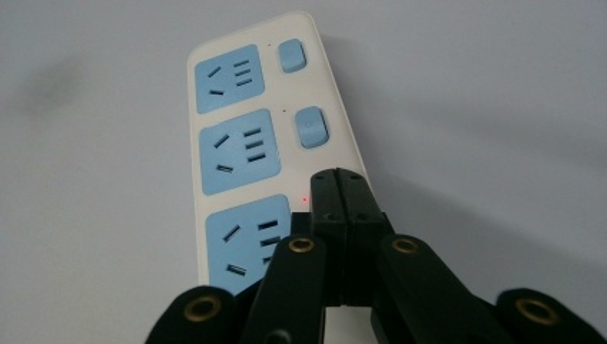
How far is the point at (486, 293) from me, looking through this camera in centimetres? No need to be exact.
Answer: Roughly 11 cm from the viewpoint.
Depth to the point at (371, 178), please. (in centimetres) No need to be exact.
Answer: 14 cm from the camera.
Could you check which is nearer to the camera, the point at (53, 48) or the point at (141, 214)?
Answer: the point at (141, 214)
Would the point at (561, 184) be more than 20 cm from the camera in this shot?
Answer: Nope.
